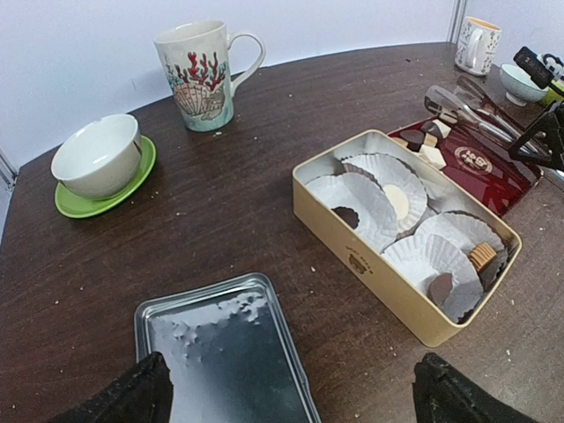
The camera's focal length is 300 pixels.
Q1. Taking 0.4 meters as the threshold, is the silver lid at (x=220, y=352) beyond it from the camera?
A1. no

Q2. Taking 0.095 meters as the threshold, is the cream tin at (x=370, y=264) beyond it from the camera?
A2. yes

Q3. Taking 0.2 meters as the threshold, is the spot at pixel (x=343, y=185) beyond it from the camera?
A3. yes

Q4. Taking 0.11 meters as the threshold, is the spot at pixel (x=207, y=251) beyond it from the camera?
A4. yes

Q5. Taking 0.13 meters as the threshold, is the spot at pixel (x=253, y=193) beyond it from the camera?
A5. yes

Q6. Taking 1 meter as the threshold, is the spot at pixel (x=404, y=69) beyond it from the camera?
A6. no

